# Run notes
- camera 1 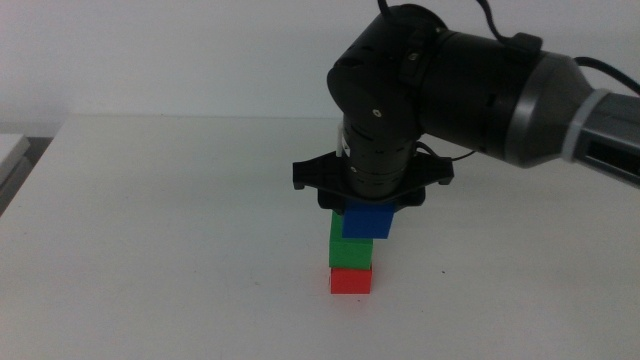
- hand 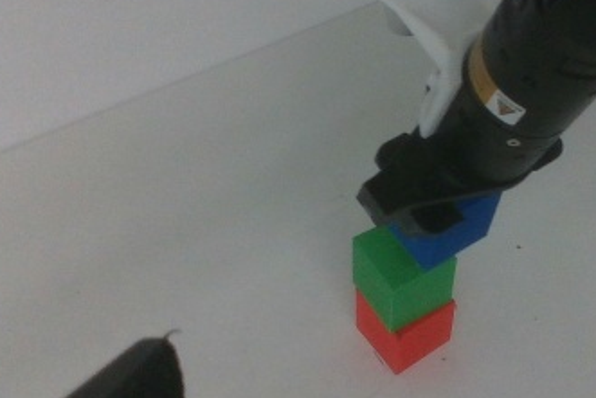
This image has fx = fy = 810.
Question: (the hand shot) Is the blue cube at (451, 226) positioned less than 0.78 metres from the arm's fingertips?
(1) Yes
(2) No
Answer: (1) Yes

